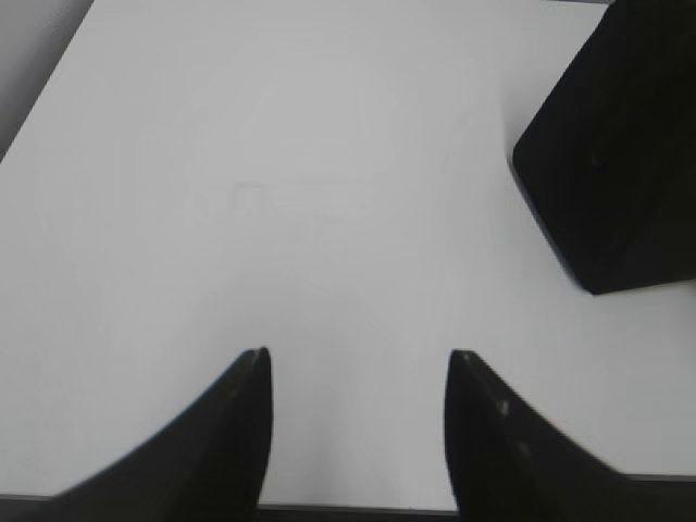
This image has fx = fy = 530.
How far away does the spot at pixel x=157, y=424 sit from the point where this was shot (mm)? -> 353 millimeters
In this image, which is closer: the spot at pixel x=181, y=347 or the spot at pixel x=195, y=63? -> The spot at pixel x=181, y=347
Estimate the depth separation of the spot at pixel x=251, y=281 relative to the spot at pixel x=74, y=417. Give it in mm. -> 66 millimeters
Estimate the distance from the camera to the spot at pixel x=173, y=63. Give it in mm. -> 586 millimeters
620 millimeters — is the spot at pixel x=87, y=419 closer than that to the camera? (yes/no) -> Yes
